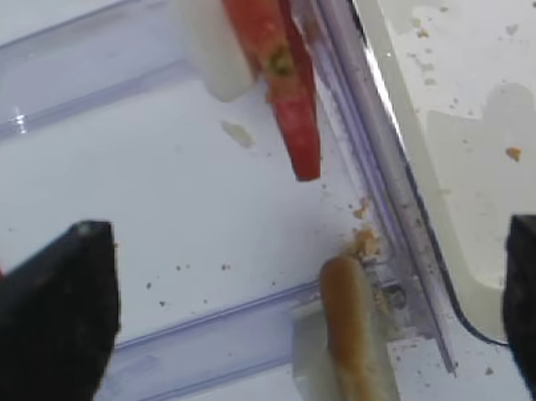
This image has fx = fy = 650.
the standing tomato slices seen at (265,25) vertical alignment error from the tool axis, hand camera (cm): up: 2.5
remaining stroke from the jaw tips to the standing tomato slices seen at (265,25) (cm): 8.3
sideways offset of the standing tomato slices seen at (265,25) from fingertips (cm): left: 1.2
